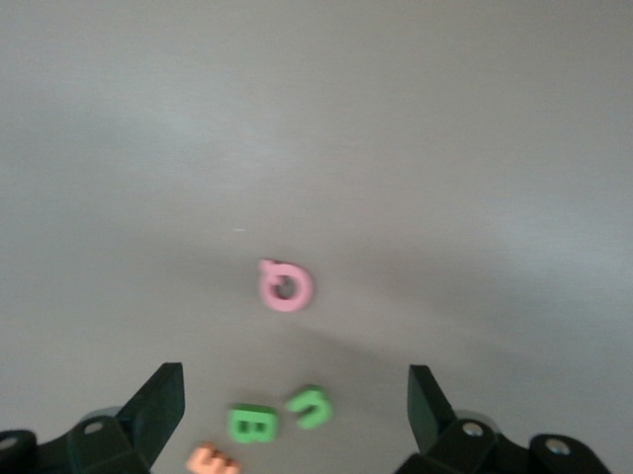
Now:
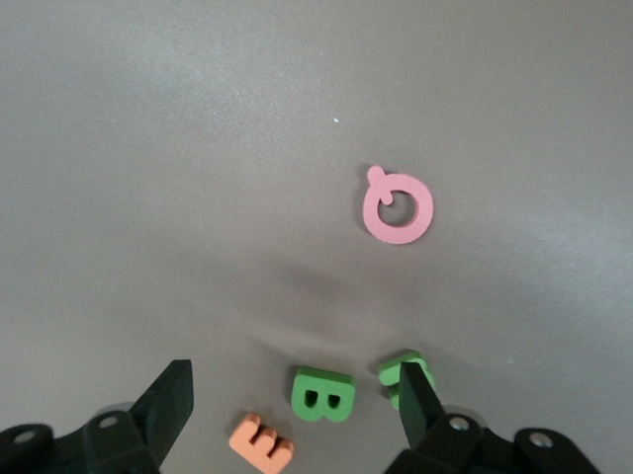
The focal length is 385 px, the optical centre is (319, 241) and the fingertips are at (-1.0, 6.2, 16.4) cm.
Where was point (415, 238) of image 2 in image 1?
[300, 308]
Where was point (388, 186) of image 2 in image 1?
[277, 273]
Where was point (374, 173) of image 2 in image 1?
[266, 265]
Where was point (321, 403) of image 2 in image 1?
[252, 430]
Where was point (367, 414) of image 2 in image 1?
[286, 435]
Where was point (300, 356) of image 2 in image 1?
[231, 395]
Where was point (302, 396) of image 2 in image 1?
[237, 425]
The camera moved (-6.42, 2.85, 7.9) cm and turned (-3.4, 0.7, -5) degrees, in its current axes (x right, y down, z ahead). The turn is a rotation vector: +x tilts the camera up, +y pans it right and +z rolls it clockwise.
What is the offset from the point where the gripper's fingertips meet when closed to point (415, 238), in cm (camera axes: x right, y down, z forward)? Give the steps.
Same point in image 1: (300, 308)
Lens distortion: small
With the camera's turn undone = (300, 308) rotated by (3.4, -0.7, 5) degrees = (291, 283)
Disparity in x = 291 - 415 = -124 px
Pixels from centre = 291 - 319 = -28 px
Depth = (focal length * move right - pixels from centre * move ahead) / disparity = (385 * (-6.42) - (-28) * 7.9) / (-124) = (-2471.7 - (-221.2)) / (-124) = -2250.5 / (-124) = 18.1 cm
Right of the camera = (x - centre x) * depth / focal length = (415 - 319) * 18.1 / 385 = 4.5 cm
Down from the camera = (y - centre y) * depth / focal length = (238 - 241) * 18.1 / 385 = -0.1 cm
Offset = (right, down, depth) - fingertips = (4.5, -0.1, 18.1) - (-1.0, 6.2, 16.4) = (5.5, -6.3, 1.7) cm
If I closed now, would that point be between the fingertips? no
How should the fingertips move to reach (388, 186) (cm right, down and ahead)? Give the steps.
Same point in image 1: (277, 273)
Lens distortion: small
With the camera's turn undone = (277, 273) rotated by (3.4, -0.7, 5) degrees = (271, 246)
Disparity in x = 271 - 388 = -117 px
Pixels from centre = 271 - 319 = -48 px
Depth = (focal length * move right - pixels from centre * move ahead) / disparity = (385 * (-6.42) - (-48) * 7.9) / (-117) = (-2471.7 - (-379.2)) / (-117) = -2092.5 / (-117) = 17.9 cm
Right of the camera = (x - centre x) * depth / focal length = (388 - 319) * 17.9 / 385 = 3.2 cm
Down from the camera = (y - centre y) * depth / focal length = (186 - 241) * 17.9 / 385 = -2.6 cm
Offset = (right, down, depth) - fingertips = (3.2, -2.6, 17.9) - (-1.0, 6.2, 16.4) = (4.2, -8.8, 1.5) cm
If I closed now, would that point be between the fingertips? no
